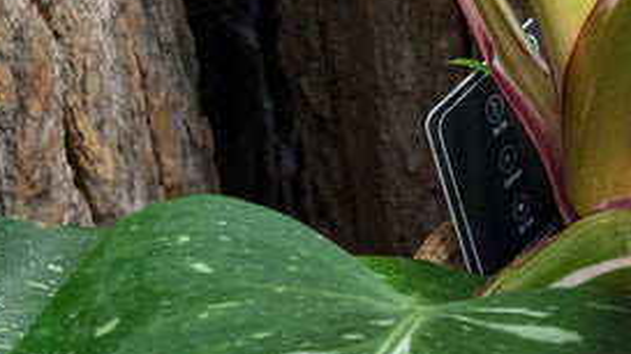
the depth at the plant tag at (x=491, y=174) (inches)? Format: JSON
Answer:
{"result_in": 26.5}
